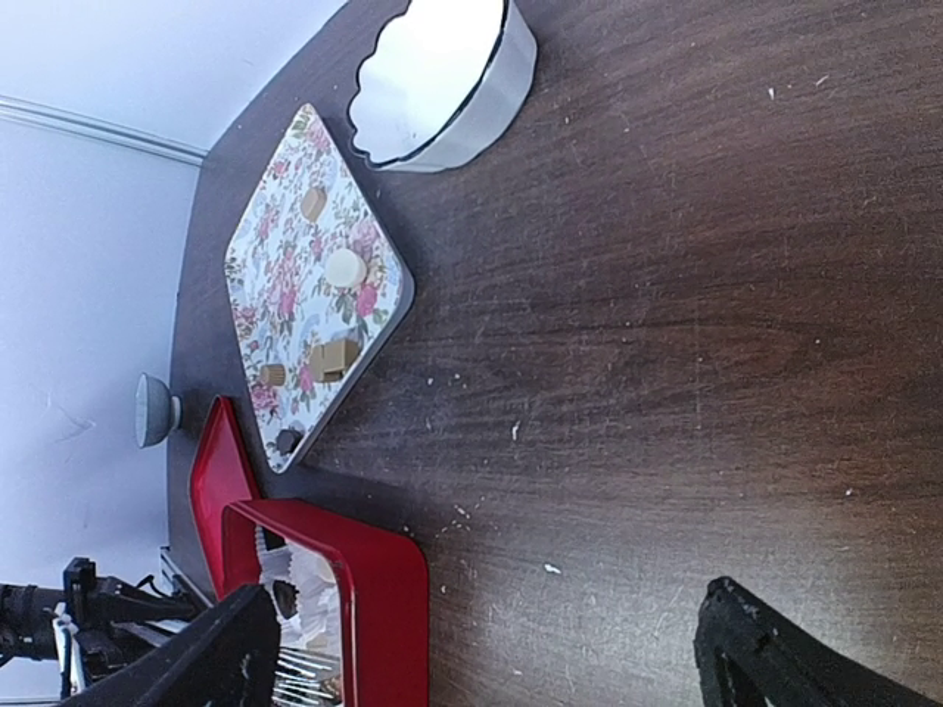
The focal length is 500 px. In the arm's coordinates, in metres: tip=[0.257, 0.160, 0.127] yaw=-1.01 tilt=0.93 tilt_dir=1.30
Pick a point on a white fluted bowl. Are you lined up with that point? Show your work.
White fluted bowl: pixel (447, 80)
Going straight down, the gripper lands at: (688, 532)
Error right in the picture ≈ -0.116 m
Error up in the picture ≈ 0.276 m
Picture right, in the arm's axes = (cos(yaw), sin(yaw)) = (cos(-1.01), sin(-1.01)) = (0.532, -0.847)
Picture up, in the arm's axes = (-sin(yaw), cos(yaw)) = (0.847, 0.532)
Move = error right * picture right + error up * picture up = -0.116 * (0.532, -0.847) + 0.276 * (0.847, 0.532) = (0.172, 0.245) m
Target = tip + move = (0.257, 0.160) + (0.172, 0.245) = (0.429, 0.405) m
Length of the move = sqrt(0.172^2 + 0.245^2) = 0.299 m
Lined up (within 0.02 m)? 0.299 >= 0.02, so no
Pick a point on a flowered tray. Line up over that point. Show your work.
Flowered tray: pixel (286, 308)
Going straight down, the gripper lands at: (688, 532)
Error right in the picture ≈ -0.325 m
Error up in the picture ≈ 0.164 m
Picture right, in the arm's axes = (cos(yaw), sin(yaw)) = (cos(-1.01), sin(-1.01)) = (0.532, -0.847)
Picture up, in the arm's axes = (-sin(yaw), cos(yaw)) = (0.847, 0.532)
Move = error right * picture right + error up * picture up = -0.325 * (0.532, -0.847) + 0.164 * (0.847, 0.532) = (-0.034, 0.363) m
Target = tip + move = (0.257, 0.160) + (-0.034, 0.363) = (0.223, 0.523) m
Length of the move = sqrt((-0.034)^2 + 0.363^2) = 0.365 m
Lined up before moving (within 0.02 m)? 0.365 >= 0.02, so no
